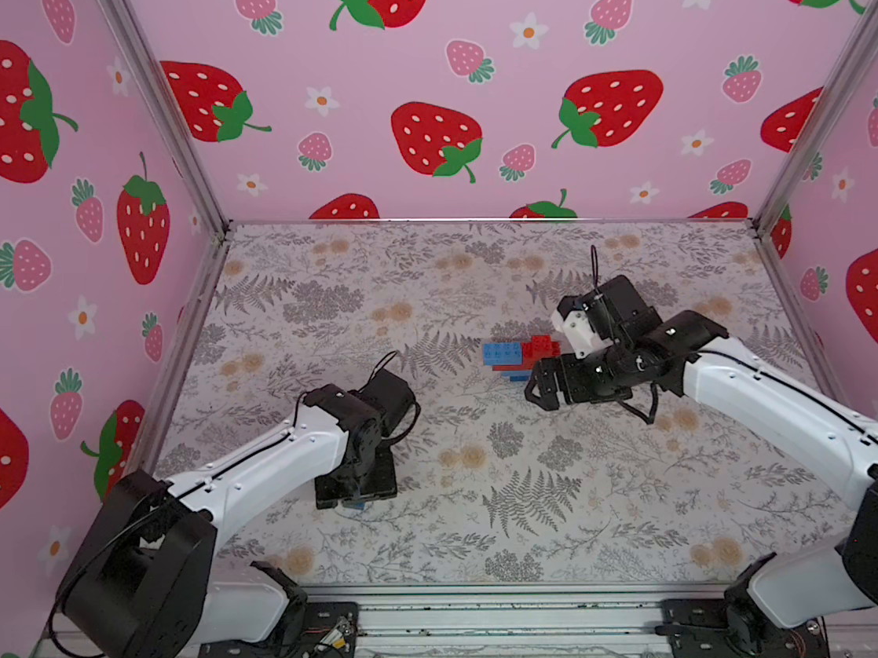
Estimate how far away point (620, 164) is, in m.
1.16
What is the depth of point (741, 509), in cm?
85.8
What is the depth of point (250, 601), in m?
0.58
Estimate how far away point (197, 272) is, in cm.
120.6
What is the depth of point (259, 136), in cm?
109.8
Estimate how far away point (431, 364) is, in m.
1.02
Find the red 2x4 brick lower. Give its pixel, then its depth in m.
(543, 348), 0.924 m
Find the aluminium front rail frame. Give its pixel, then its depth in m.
(680, 648), 0.739 m
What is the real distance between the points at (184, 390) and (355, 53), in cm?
64.5
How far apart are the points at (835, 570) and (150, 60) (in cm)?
114.7
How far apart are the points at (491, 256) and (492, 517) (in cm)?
52.2
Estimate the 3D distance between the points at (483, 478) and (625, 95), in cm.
71.9
